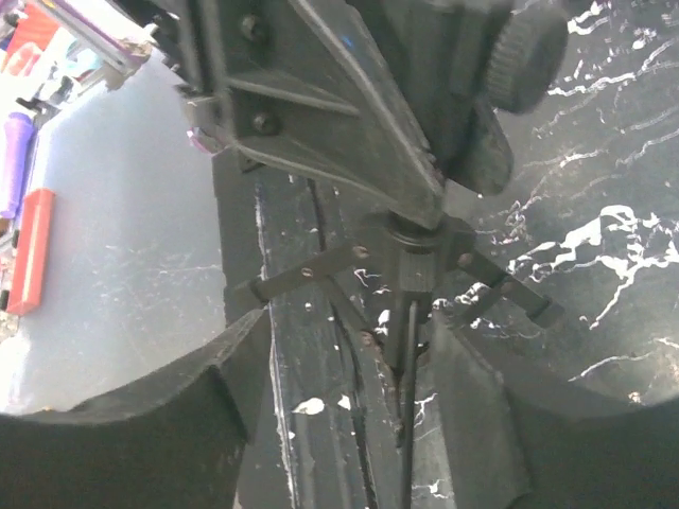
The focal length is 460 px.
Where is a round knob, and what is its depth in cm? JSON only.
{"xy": [532, 41], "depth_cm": 9.3}
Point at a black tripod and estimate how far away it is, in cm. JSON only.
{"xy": [413, 253], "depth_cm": 14.4}
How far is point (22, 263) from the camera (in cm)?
67.7
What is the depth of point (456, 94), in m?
0.110
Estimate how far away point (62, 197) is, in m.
0.737
